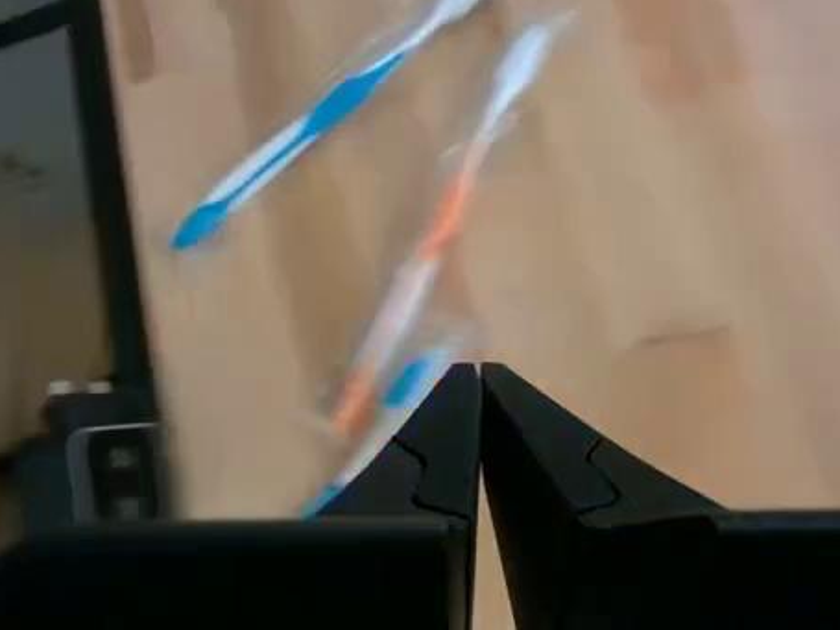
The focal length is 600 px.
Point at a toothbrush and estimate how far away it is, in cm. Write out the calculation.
Location: (521, 63)
Edges: (340, 431), (541, 23)
Size in the image = sqrt((541 - 340)^2 + (431 - 23)^2) = 455 px
True size ≈ 18.9 cm
Depth = focal length * true size / size in the image = 600 * 18.9 / 455 = 24.9 cm
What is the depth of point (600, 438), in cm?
7.6
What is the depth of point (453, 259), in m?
0.24
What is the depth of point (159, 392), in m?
0.25
